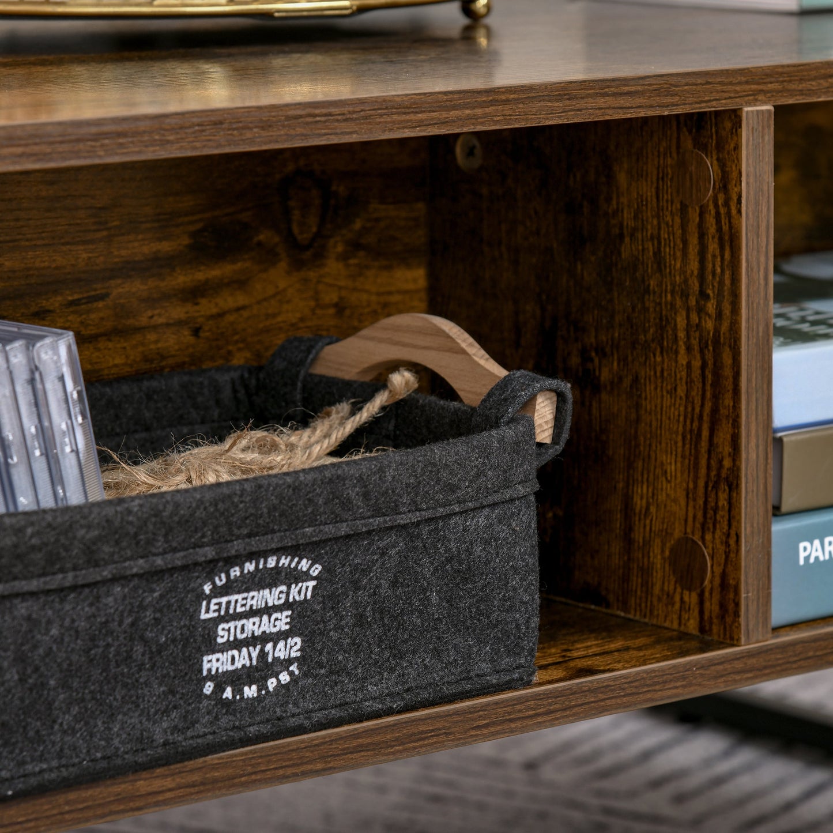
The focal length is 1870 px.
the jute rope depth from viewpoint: 0.809m
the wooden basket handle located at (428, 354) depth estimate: 0.813m
